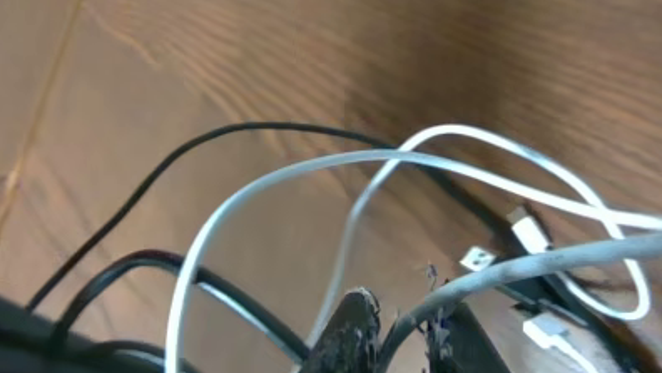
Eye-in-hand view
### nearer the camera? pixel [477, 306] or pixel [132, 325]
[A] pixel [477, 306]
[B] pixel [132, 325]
A

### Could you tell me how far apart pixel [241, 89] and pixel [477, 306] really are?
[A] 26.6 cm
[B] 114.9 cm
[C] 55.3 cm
A

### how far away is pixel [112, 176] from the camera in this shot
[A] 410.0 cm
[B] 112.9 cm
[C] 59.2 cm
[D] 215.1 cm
C

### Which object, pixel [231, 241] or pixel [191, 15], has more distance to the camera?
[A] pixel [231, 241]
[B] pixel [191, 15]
B

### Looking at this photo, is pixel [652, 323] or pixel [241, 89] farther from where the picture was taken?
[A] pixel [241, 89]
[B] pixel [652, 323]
A

